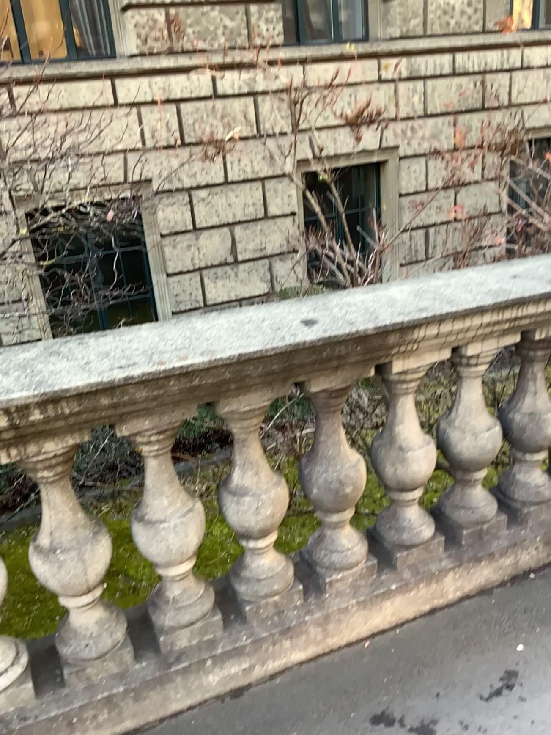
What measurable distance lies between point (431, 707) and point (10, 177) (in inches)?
77.5

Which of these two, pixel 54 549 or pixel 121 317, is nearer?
pixel 54 549

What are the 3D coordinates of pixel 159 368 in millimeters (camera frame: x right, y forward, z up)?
(-255, 1472, -1)

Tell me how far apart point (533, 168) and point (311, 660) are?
214cm

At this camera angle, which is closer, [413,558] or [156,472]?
[156,472]

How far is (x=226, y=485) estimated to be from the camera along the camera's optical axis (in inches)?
73.7

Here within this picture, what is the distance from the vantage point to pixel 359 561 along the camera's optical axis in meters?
2.10

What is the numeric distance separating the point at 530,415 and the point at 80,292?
2068 mm

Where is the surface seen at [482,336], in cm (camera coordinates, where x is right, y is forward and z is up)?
(60, 193, 9)

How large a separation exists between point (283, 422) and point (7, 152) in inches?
65.8

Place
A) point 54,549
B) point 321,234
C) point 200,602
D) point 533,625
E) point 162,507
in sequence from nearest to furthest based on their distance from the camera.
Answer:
point 54,549 → point 162,507 → point 200,602 → point 533,625 → point 321,234

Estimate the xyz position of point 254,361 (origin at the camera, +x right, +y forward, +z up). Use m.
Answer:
(-0.05, 1.56, 0.01)

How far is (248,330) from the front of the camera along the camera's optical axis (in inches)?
63.8

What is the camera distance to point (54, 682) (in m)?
1.71

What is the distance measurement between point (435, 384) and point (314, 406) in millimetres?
400

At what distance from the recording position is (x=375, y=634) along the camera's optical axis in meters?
2.11

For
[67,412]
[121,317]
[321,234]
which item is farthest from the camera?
[121,317]

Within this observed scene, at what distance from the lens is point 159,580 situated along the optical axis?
6.11 feet

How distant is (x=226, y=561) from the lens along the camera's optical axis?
221cm

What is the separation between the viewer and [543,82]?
3.30 metres

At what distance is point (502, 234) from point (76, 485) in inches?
70.3

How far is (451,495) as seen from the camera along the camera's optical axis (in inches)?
87.5

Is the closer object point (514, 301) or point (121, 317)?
point (514, 301)
